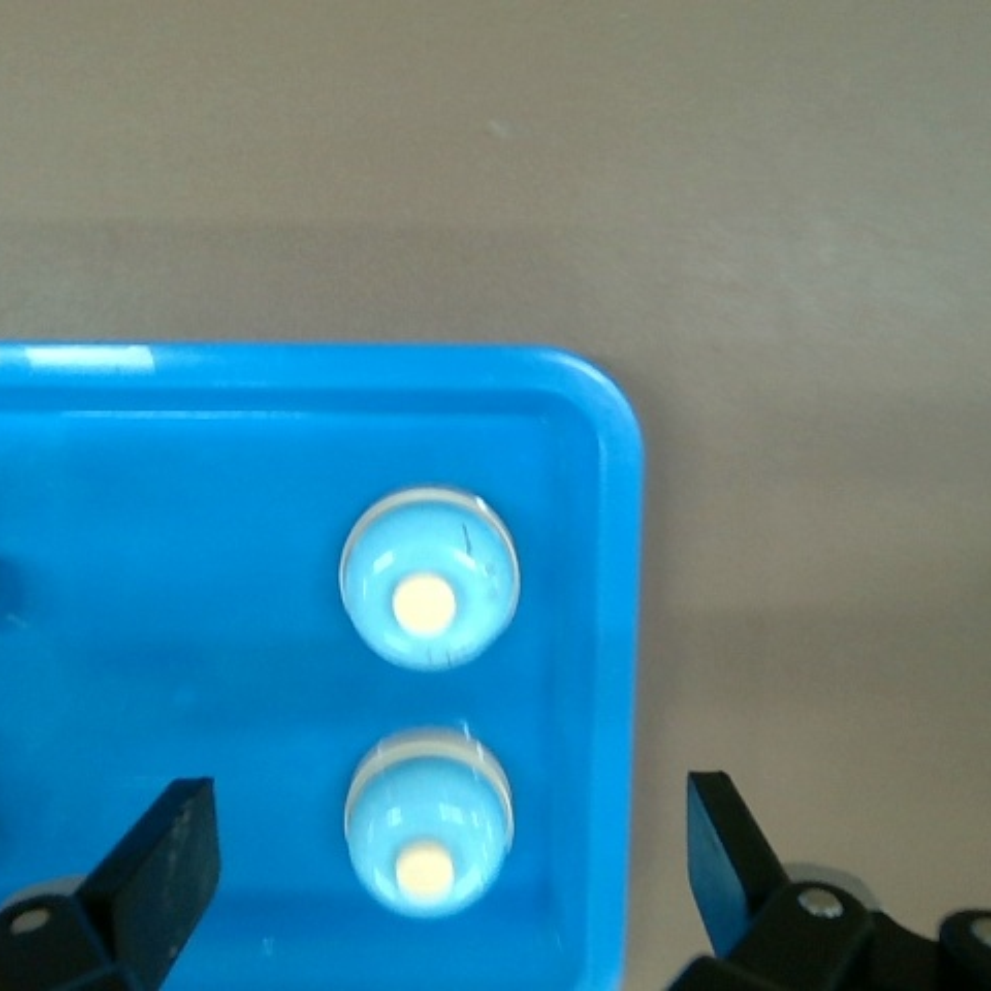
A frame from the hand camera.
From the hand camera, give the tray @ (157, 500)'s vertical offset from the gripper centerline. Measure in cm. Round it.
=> Move 4 cm up.
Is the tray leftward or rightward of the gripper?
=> It's left for the tray.
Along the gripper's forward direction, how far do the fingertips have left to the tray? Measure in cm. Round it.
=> 13 cm ahead.
